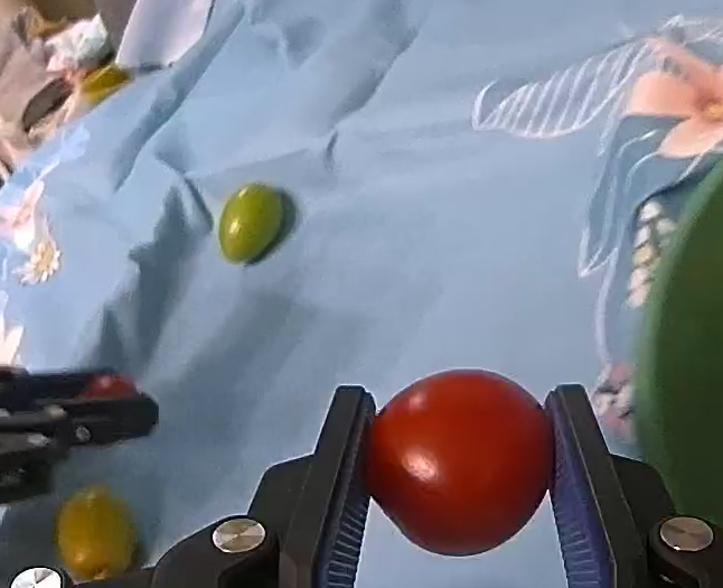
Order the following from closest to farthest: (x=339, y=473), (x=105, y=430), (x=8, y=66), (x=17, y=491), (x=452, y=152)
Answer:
(x=339, y=473), (x=17, y=491), (x=105, y=430), (x=452, y=152), (x=8, y=66)

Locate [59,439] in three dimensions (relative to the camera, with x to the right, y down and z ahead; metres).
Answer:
(-0.104, 0.051, 0.217)

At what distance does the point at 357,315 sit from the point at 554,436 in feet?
0.675

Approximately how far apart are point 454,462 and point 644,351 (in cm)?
6.1

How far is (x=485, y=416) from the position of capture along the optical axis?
0.347 feet

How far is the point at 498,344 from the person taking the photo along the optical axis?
0.859ft

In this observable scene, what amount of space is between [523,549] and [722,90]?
21.3 cm

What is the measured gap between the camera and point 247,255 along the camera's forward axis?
0.368 m

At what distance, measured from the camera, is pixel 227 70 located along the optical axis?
22.30 inches

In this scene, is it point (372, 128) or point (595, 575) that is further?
point (372, 128)

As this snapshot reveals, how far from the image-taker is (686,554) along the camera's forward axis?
0.072m

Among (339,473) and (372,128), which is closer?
(339,473)

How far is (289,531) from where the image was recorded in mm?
84

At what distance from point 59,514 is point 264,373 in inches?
4.52

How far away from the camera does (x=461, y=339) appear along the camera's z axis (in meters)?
0.272

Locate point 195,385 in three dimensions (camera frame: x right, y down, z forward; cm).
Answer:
(-8.2, 4.5, 32.9)

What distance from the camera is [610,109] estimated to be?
28.9 cm

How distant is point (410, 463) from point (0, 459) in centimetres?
14.4

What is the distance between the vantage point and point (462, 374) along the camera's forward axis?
11.5 cm

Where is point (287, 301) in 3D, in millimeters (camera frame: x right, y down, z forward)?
(-37, 4, 340)

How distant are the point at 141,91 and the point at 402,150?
41.9cm

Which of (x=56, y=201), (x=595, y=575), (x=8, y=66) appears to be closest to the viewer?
(x=595, y=575)

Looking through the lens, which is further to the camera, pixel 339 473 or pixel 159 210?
pixel 159 210
